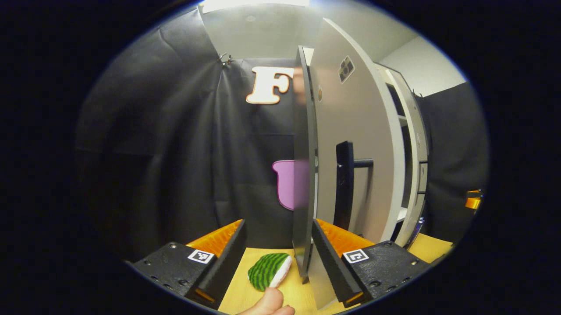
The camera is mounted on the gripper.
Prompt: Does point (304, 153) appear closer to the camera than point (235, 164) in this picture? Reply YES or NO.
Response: YES

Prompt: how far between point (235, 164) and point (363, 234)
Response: About 62.0 cm, straight-line.

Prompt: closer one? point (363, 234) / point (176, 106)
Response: Looks like point (363, 234).

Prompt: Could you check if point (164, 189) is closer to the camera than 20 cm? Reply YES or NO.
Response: NO

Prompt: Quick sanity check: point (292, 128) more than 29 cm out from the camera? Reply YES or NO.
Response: YES

